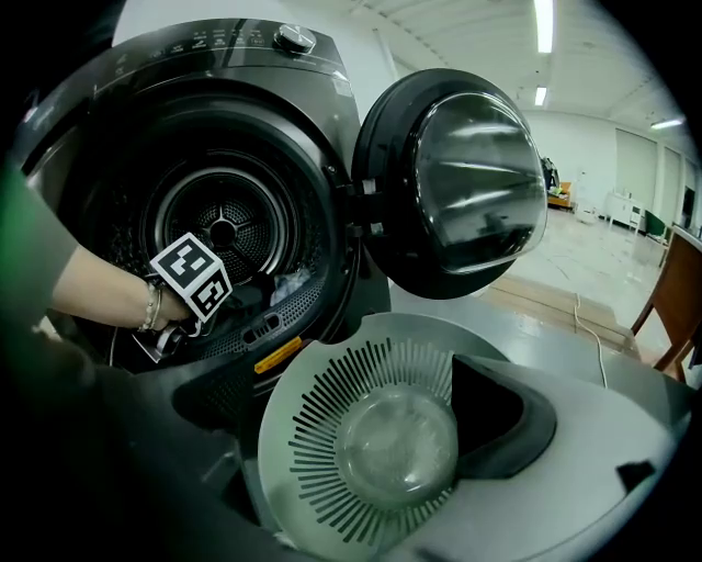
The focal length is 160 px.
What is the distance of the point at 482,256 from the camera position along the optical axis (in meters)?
0.24

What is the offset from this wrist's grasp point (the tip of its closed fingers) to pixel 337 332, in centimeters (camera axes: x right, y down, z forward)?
(-2.0, 5.7, 21.4)

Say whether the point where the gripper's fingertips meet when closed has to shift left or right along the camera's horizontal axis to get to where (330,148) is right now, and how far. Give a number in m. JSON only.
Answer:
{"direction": "left", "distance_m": 0.024}

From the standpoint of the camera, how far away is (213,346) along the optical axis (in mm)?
237

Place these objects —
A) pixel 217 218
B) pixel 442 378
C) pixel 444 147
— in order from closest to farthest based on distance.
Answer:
pixel 444 147 < pixel 442 378 < pixel 217 218

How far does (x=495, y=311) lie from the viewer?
556 millimetres

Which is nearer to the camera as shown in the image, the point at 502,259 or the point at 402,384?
the point at 502,259

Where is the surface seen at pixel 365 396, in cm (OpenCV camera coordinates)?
(4.0, 31.5, 37.9)

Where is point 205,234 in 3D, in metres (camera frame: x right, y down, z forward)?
(-0.521, -0.154, 0.473)

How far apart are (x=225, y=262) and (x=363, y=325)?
587mm

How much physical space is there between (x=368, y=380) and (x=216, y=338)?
34.3cm

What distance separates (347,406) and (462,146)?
569mm

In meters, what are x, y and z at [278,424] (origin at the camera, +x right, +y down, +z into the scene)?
(-0.103, 0.209, 0.177)

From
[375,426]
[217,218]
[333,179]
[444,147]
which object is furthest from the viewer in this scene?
[217,218]

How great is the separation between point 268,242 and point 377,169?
570 mm

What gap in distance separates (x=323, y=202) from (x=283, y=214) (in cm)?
43.7

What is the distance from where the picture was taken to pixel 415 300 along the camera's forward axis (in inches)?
28.55

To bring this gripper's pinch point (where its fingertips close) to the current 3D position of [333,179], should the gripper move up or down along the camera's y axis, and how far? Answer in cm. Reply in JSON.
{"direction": "up", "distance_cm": 21.0}

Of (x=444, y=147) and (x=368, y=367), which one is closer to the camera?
(x=444, y=147)

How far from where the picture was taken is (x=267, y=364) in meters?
0.26

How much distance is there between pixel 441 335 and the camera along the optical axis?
24.6 cm

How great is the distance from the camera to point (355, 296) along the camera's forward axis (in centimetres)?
33.6

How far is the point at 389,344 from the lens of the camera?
12.27 inches

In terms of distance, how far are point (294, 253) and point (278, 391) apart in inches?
21.49

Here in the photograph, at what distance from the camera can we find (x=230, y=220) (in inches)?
20.64

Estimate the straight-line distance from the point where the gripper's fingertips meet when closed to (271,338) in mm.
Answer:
216

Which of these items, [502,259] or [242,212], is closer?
[502,259]
